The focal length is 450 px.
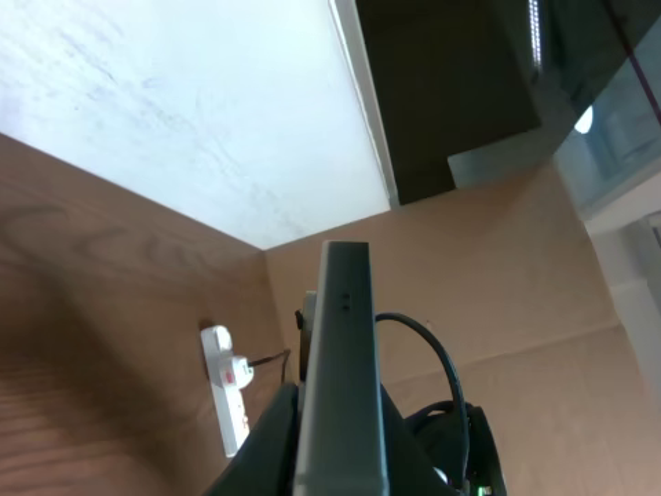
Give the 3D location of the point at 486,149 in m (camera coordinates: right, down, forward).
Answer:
(0.382, -0.241, 1.092)

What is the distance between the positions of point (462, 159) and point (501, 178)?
10.6 centimetres

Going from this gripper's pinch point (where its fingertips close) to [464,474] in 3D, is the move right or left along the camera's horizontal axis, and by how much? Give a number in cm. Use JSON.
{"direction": "right", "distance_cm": 7.7}

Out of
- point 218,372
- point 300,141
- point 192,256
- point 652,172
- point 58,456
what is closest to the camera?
point 58,456

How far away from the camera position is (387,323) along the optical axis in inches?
42.70

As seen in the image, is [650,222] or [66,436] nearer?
[66,436]

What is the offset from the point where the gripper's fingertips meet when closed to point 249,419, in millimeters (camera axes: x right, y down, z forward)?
(-149, 284, 733)

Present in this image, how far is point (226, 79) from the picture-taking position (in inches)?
18.49

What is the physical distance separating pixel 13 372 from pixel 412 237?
0.871 meters

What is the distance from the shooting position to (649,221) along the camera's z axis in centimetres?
268.8

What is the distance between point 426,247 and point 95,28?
862 millimetres

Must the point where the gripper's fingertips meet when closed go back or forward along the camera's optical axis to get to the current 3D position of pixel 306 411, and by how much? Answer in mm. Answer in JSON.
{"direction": "back", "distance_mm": 28}

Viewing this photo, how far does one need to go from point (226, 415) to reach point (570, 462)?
74.1 cm

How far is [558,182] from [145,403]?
0.966 m

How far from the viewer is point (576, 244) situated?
100.6 cm

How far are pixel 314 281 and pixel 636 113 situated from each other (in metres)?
2.117

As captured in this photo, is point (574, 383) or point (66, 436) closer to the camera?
point (66, 436)

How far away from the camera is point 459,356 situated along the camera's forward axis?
3.389 ft

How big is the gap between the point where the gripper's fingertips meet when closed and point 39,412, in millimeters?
421

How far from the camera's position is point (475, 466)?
268 mm

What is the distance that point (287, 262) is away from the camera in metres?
1.198

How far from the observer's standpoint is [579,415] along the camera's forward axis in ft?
3.129

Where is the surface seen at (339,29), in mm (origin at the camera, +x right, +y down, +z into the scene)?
(9, -217, 443)

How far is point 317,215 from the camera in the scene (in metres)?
1.042

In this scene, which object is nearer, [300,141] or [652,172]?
[300,141]

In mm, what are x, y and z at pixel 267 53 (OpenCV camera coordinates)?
(-63, -195, 448)

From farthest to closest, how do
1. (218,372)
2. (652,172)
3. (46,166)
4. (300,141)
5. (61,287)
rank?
1. (652,172)
2. (218,372)
3. (300,141)
4. (46,166)
5. (61,287)
